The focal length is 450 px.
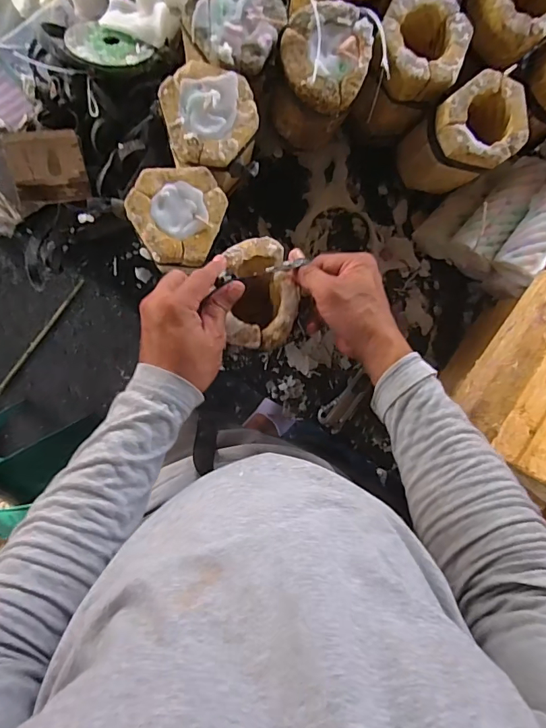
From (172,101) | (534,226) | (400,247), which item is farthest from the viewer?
(400,247)

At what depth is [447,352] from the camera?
2.052ft

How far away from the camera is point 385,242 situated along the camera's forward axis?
1.982 feet

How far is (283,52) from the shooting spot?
0.434 meters

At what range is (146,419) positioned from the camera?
0.377m

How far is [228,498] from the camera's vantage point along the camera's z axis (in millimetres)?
323

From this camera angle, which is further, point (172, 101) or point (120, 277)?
point (120, 277)

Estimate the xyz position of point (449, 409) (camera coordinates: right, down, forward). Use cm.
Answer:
(15.4, 4.0, 39.2)

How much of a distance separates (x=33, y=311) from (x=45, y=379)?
0.188 meters

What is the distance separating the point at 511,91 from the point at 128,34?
0.419 metres

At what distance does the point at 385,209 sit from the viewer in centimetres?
60.6

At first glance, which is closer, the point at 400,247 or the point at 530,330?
the point at 530,330

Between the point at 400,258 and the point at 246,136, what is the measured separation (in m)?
0.276

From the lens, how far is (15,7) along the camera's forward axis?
0.528 m

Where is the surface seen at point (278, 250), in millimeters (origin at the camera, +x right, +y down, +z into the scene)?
(6, -114, 453)

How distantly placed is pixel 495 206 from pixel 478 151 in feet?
0.318

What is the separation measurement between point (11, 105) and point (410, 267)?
528 millimetres

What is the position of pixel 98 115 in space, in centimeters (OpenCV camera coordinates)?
(-19.4, -27.6, 50.2)

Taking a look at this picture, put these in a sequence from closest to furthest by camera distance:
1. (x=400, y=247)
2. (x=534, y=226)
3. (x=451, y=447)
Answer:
(x=451, y=447) < (x=534, y=226) < (x=400, y=247)

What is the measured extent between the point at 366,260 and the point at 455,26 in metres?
0.251

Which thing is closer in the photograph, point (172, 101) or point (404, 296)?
point (172, 101)

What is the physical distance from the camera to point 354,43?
43.6cm

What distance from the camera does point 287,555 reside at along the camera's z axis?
10.10 inches
